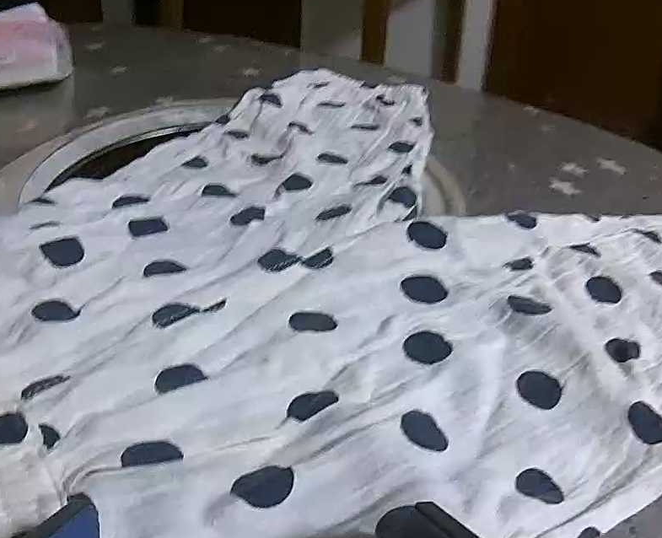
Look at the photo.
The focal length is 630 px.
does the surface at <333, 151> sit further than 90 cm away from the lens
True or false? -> False
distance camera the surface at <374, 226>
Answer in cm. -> 33.5 cm
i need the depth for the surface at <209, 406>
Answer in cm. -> 21.7 cm
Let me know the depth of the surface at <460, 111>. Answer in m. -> 0.556 m
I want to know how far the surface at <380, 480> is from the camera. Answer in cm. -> 19.2 cm
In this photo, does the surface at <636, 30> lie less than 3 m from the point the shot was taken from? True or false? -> True
